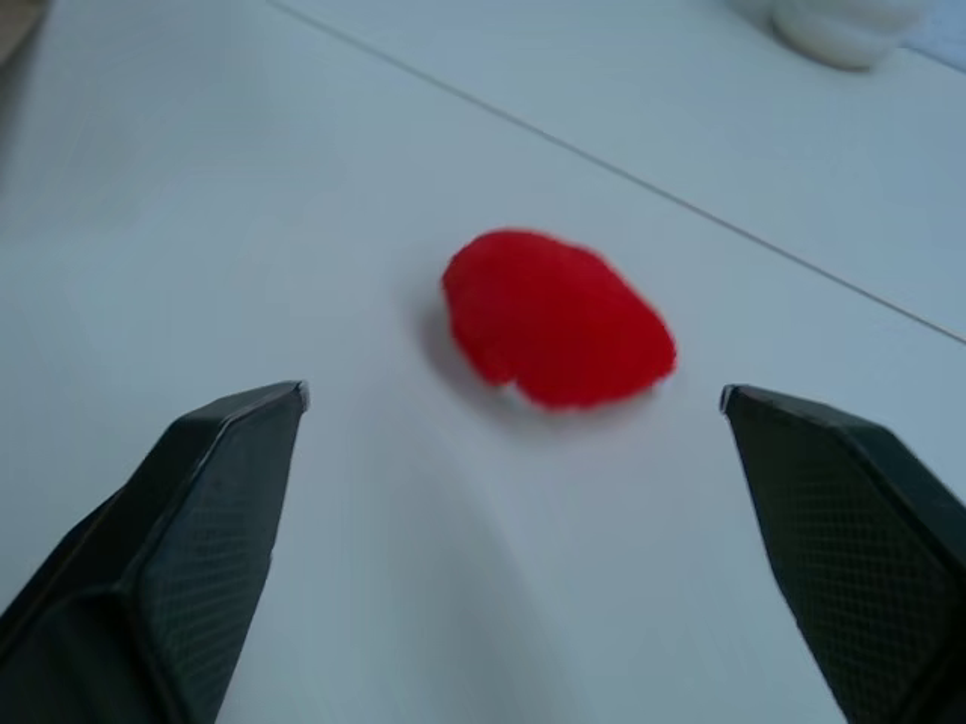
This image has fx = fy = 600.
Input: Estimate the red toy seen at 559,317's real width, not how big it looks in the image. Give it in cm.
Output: Close to 6.9 cm.
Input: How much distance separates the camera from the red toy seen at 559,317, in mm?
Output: 178 mm from the camera.
